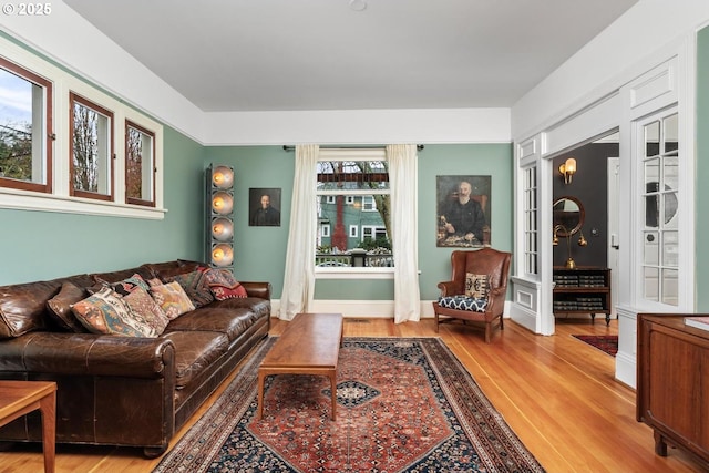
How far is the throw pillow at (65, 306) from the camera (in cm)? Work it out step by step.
Edges: (67, 281), (67, 330)
True size ~ 30.0 cm
Size in pixels = 330 - 281 = 49 px
Focal length ~ 370 px
Distance from the camera = focal length * true size / size in pixels = 370 * 30.0 / 49 = 226.5 cm
